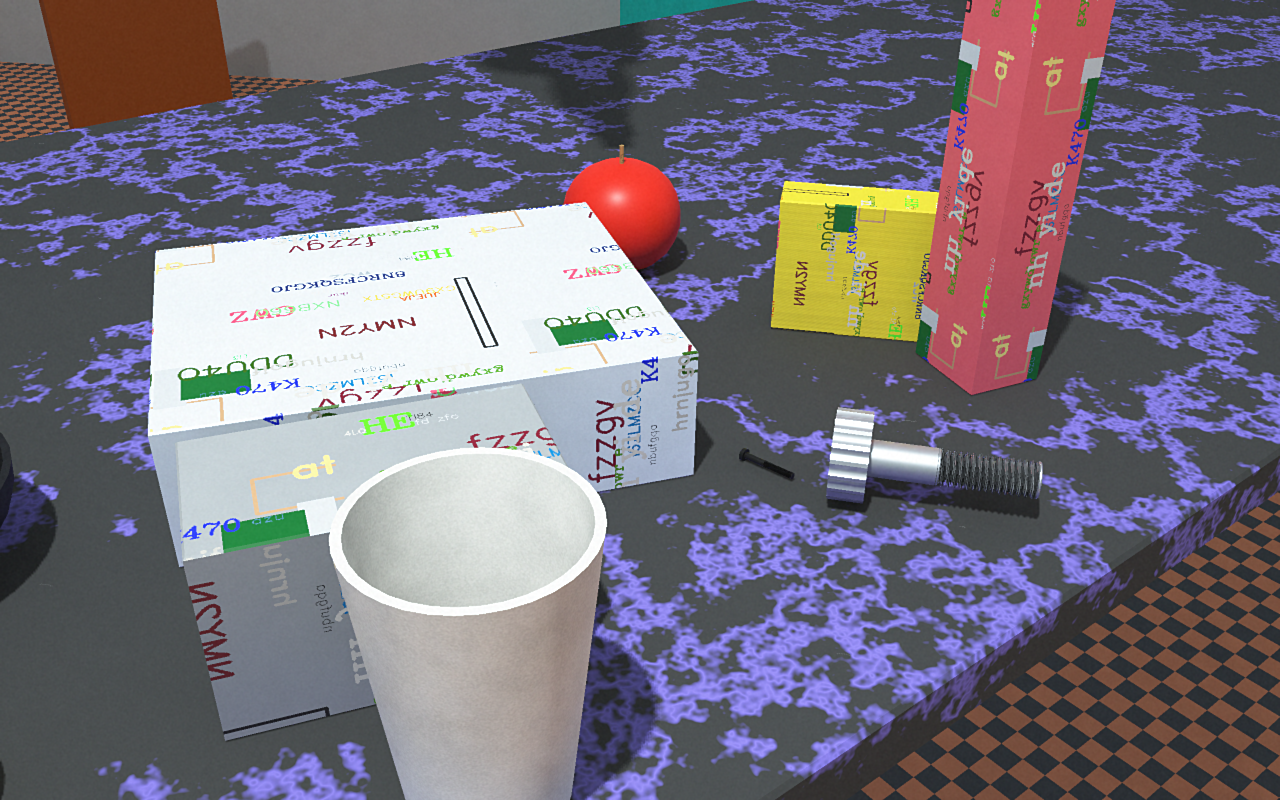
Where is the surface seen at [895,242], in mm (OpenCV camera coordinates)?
(127, -78, 600)

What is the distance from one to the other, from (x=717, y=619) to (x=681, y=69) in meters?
0.708

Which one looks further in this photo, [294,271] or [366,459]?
[294,271]

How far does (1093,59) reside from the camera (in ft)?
1.674

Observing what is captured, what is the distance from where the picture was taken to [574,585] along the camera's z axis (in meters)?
0.306

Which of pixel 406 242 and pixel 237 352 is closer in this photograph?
pixel 237 352

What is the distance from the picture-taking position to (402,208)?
77.4 centimetres

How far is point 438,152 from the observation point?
86.3 cm

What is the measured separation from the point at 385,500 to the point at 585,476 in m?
0.168

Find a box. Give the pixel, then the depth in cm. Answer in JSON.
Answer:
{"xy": [852, 260], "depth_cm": 60.9}

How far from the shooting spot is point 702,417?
56.2 cm

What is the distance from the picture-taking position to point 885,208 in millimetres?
593

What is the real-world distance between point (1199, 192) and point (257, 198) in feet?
2.056

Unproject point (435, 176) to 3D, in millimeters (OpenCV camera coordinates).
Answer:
(-140, -153, 823)

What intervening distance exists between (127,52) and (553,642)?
9.129ft

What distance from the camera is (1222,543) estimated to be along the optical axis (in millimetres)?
1981

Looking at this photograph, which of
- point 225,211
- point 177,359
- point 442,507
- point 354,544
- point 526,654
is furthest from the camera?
point 225,211

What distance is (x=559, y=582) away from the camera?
0.303 m
